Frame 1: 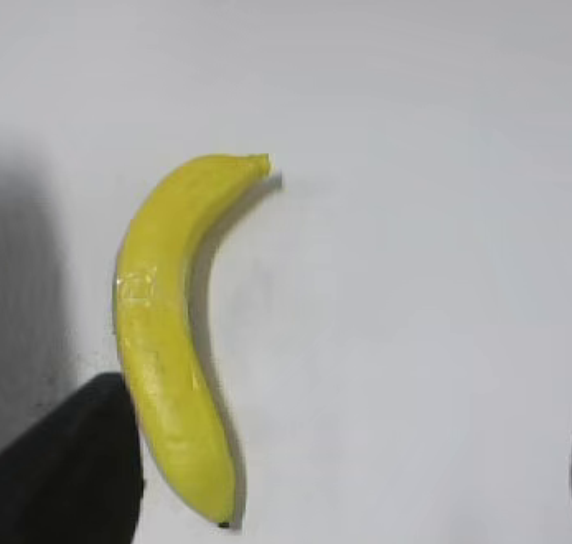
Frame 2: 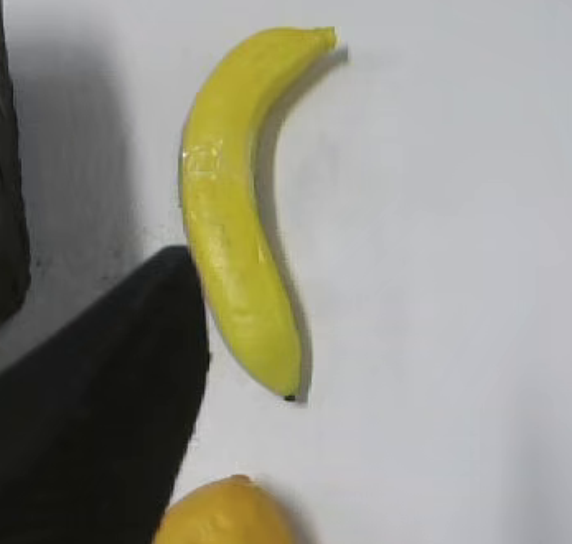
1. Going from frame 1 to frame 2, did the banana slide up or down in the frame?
up
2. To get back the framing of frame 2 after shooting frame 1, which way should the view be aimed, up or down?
down
